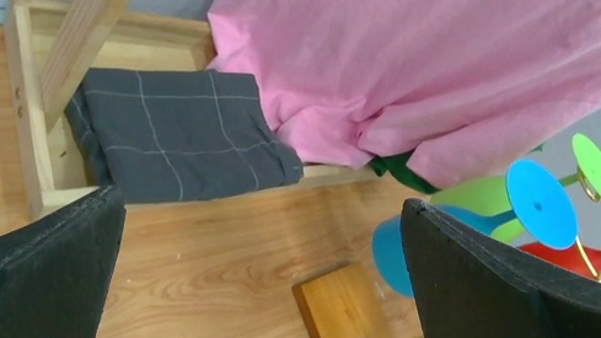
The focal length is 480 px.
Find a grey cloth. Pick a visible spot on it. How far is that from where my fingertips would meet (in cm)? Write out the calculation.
Where the fingertips would meet: at (258, 201), depth ≈ 14.9 cm
Grey cloth: at (170, 137), depth ≈ 54.5 cm
Forward = object depth - fingertip depth = 54.5 - 14.9 = 39.6 cm
Right of the fingertips ≈ -10.2 cm
Down from the fingertips ≈ -2.4 cm
Distance = sqrt(forward^2 + right^2 + down^2) = sqrt(39.6^2 + (-10.2)^2 + (-2.4)^2) = 41.0 cm
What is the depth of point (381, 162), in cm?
70.7
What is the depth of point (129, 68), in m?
0.605
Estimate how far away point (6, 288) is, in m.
0.083
